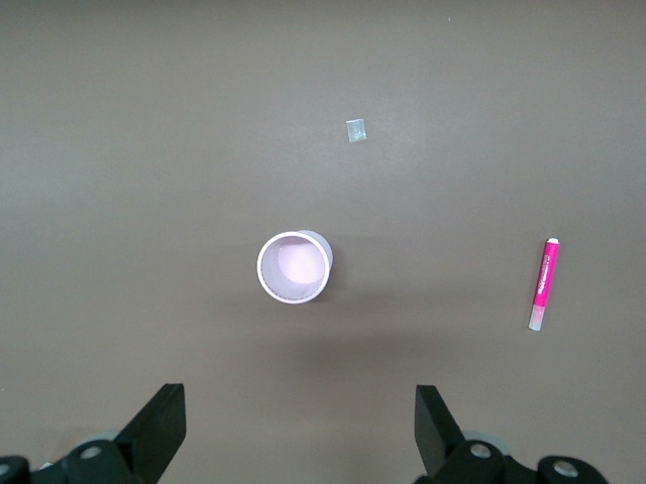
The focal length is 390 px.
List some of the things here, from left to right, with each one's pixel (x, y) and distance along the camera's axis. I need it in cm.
- white cup: [294, 267], 57.2 cm
- clear tape piece: [355, 127], 54.6 cm
- pink marker: [551, 250], 53.9 cm

